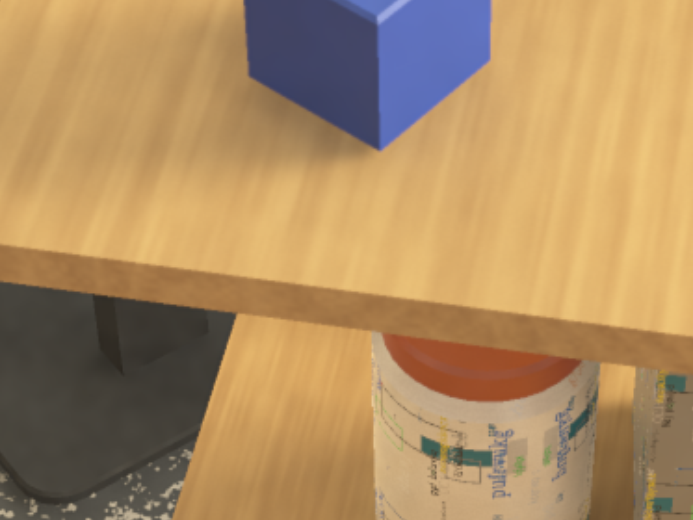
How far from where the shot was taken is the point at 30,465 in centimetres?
136.0

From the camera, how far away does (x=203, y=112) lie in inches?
24.16

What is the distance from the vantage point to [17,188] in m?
0.597

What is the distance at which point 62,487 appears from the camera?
4.425ft

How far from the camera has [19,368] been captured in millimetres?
1407

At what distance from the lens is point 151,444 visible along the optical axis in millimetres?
1367
